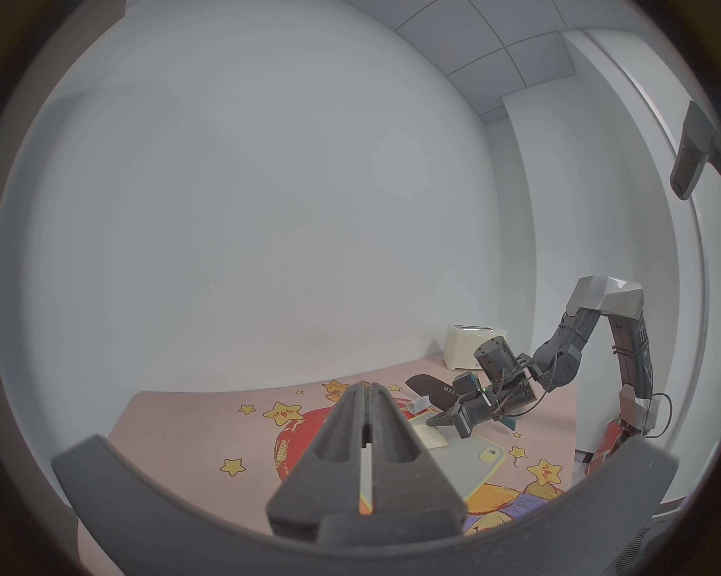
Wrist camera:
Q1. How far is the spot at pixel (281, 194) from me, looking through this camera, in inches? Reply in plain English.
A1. The estimated depth of the spot at pixel (281, 194) from the camera is 18.0in.

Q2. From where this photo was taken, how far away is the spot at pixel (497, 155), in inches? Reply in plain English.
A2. The spot at pixel (497, 155) sits 55.4in from the camera.

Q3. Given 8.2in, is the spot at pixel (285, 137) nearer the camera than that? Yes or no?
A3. no

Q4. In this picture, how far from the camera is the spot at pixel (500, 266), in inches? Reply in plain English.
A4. Judging by eye, the spot at pixel (500, 266) is 54.3in from the camera.

